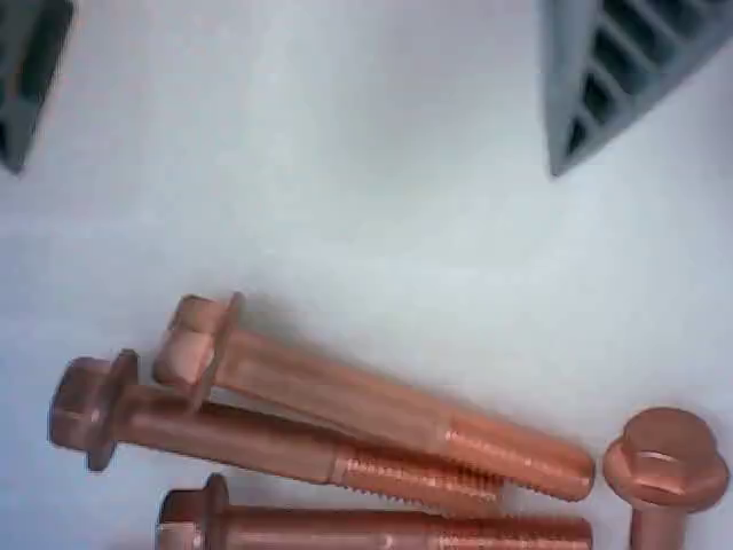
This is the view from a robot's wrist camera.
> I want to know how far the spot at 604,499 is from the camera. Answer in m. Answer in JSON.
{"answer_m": 0.153}
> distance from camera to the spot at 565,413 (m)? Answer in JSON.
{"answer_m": 0.154}
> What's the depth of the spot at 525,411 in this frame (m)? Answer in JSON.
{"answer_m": 0.154}
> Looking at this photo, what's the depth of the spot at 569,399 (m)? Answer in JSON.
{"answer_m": 0.155}
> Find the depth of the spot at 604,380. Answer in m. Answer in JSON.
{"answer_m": 0.155}
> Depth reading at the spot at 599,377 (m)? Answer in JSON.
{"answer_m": 0.155}
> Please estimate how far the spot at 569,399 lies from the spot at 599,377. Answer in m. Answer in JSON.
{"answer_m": 0.011}
